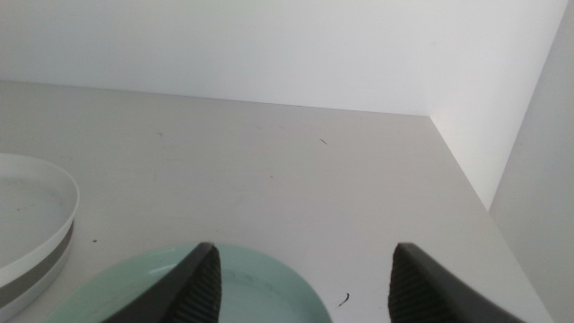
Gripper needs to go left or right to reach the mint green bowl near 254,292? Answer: left
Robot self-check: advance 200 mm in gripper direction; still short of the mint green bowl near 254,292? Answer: no
